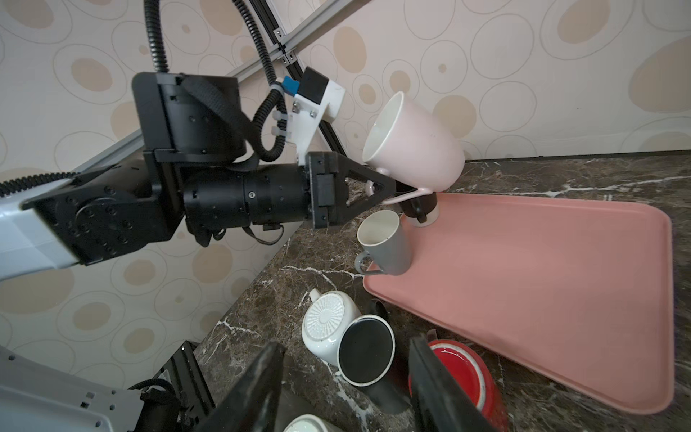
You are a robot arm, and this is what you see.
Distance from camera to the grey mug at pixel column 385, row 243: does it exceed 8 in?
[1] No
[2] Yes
[2]
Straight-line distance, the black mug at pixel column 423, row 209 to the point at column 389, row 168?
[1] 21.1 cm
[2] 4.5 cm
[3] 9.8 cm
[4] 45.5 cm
[1]
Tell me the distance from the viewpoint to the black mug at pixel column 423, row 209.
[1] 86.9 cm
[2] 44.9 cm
[2]
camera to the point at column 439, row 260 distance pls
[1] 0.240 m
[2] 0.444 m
[2]
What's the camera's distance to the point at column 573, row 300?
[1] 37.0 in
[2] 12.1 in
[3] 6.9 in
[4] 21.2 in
[2]
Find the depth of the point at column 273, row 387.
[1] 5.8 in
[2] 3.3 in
[2]
